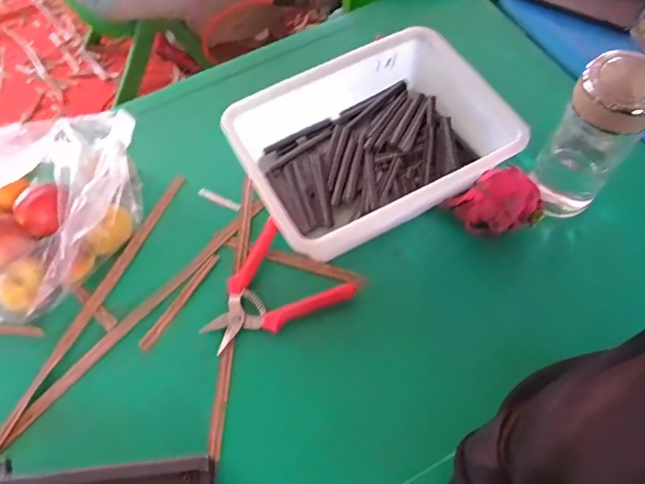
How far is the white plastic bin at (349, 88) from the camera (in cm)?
54.0
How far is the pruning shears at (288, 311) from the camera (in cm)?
48.5
